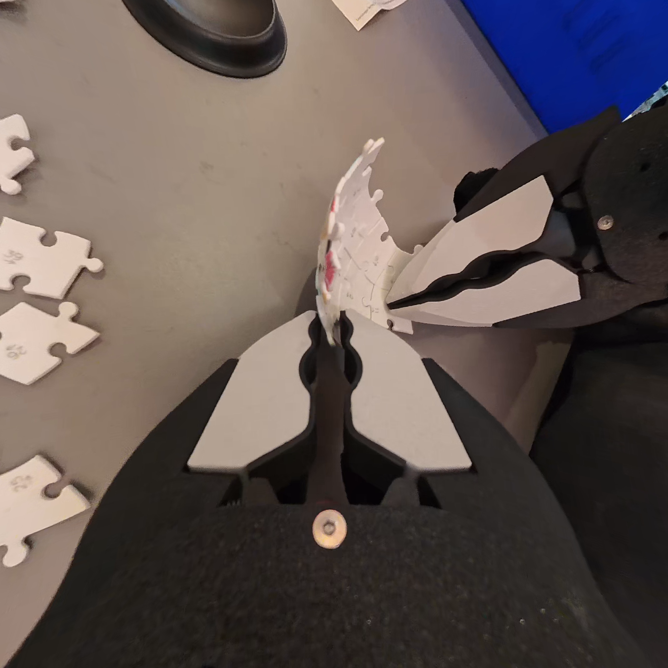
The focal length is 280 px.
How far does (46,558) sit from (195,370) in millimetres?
77

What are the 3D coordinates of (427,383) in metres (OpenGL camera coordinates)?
(0.028, -0.015, -0.085)

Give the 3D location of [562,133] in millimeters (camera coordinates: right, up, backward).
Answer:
(101, 89, -124)

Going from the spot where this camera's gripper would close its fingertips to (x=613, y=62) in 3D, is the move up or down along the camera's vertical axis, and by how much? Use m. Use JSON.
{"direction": "up", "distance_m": 0.233}

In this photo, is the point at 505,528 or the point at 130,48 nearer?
the point at 505,528

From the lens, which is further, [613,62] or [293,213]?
[613,62]

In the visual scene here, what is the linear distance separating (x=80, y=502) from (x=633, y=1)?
478 mm

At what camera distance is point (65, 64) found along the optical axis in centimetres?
12.8

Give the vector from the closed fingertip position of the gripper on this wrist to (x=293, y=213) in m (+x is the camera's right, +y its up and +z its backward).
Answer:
(-0.022, 0.060, -0.019)

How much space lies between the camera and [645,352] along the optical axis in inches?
8.02

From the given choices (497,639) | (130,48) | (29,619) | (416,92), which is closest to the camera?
(497,639)

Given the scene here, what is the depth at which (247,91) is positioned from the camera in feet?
0.541

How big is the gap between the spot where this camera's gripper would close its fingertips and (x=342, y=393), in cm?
4.4

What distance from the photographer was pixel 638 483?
0.155 metres

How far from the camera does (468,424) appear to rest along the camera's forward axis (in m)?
0.072

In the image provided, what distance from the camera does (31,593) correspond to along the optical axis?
9.3 centimetres

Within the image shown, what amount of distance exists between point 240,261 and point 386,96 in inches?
7.22

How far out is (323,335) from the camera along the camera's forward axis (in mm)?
156

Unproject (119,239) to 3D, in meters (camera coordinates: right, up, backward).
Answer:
(-0.095, 0.042, -0.124)

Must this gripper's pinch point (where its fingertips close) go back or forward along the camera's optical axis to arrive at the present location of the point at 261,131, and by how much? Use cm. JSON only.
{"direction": "forward", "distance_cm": 2.1}

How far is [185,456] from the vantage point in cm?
6.5

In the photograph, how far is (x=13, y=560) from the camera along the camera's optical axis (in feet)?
0.299

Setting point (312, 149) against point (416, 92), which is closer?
point (312, 149)

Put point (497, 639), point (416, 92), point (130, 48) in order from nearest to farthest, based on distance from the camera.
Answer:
1. point (497, 639)
2. point (130, 48)
3. point (416, 92)

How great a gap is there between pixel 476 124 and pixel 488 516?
323mm

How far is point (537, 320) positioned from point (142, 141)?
216mm

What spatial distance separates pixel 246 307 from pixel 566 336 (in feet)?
0.921
